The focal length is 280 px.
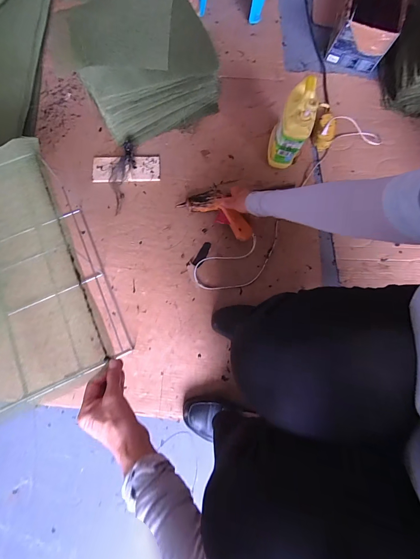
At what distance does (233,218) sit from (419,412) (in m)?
0.536

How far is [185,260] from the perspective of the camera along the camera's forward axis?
743 millimetres

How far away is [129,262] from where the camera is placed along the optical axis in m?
0.718

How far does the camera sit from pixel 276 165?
797 mm

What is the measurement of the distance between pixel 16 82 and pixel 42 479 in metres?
1.082

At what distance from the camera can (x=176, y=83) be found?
2.123ft

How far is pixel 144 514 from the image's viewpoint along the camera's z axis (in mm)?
311

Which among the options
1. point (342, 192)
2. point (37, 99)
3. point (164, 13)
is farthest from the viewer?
point (37, 99)

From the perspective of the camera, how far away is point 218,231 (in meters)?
0.763

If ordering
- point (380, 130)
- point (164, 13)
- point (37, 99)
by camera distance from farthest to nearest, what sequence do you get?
point (380, 130) → point (37, 99) → point (164, 13)

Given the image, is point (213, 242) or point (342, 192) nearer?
point (342, 192)

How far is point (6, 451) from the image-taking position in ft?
2.011

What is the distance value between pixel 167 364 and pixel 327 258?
50.7 cm

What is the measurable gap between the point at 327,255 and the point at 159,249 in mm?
461

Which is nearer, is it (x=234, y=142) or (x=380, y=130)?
(x=234, y=142)

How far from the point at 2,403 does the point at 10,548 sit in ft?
1.357

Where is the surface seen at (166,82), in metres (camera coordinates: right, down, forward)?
(-0.113, -0.520, 0.631)

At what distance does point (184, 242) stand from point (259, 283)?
22.7 cm

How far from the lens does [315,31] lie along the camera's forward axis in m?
0.950

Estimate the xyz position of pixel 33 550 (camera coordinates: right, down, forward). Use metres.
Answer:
(-0.357, 0.521, 0.609)

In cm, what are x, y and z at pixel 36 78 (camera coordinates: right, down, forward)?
(-58.3, -68.1, 75.4)

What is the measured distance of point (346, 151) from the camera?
86.2 cm

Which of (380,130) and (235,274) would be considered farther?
(380,130)
